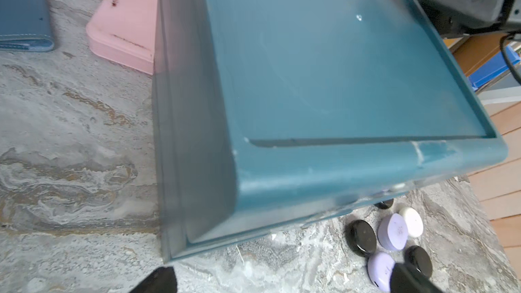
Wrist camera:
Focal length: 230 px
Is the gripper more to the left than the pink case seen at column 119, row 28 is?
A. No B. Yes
A.

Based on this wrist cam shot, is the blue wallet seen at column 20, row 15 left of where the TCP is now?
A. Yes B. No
A.

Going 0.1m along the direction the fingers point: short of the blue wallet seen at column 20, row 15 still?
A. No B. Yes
B.

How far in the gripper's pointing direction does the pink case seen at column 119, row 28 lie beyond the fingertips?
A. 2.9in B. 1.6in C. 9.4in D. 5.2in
C.

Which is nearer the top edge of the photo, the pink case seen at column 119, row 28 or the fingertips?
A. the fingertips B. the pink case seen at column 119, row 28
B.

